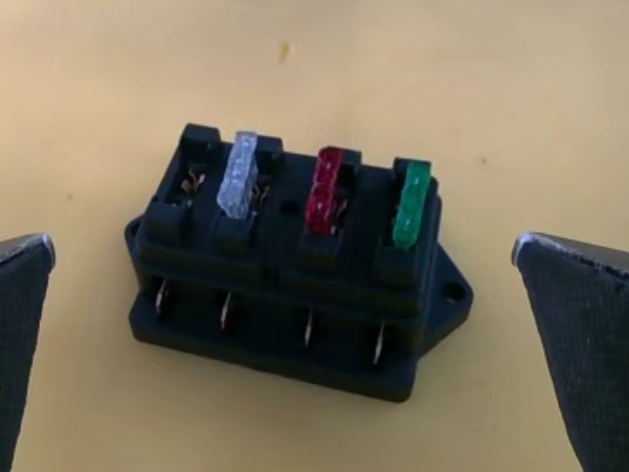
Question: Could you work out the distance between the black fuse box at (290, 267) and the pale grey fuse at (238, 173), in meters? A rough figure will do. Number only.
Answer: 0.02

Question: Range to the black fuse box at (290, 267), in meters? A rough figure will do. Number only.
Answer: 0.13

Question: Now find how far the green fuse at (411, 200) is from the spot at (19, 149). Report lengths in meters. A rough figure will do. Number only.
Answer: 0.12

Question: What's the depth of the spot at (240, 304) in this frame, in meters? A rough figure will do. Number only.
Answer: 0.15

